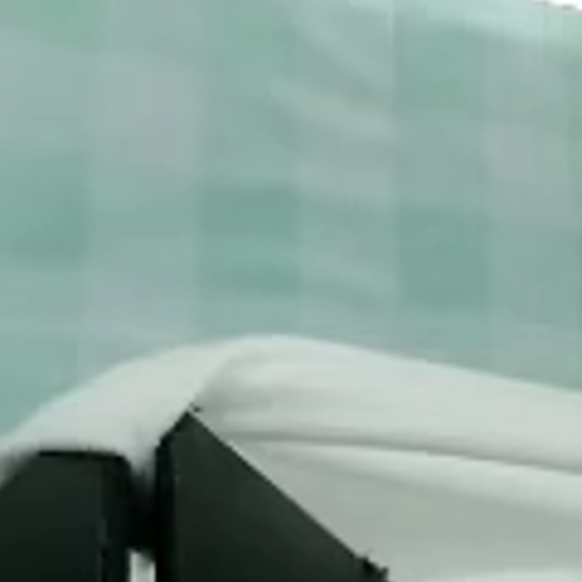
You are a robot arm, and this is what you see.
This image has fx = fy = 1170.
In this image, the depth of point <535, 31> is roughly 19 in.
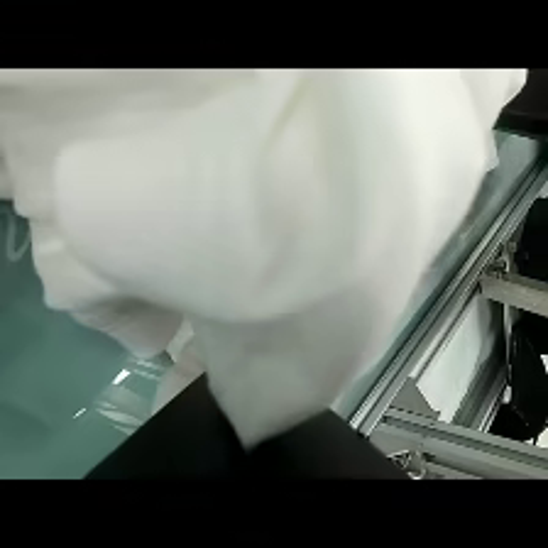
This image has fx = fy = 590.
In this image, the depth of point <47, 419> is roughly 7 in.
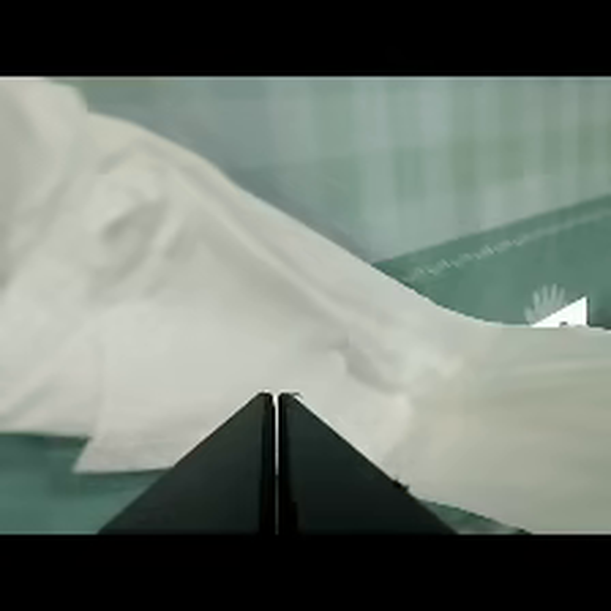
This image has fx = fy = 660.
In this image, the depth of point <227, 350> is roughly 16 in.
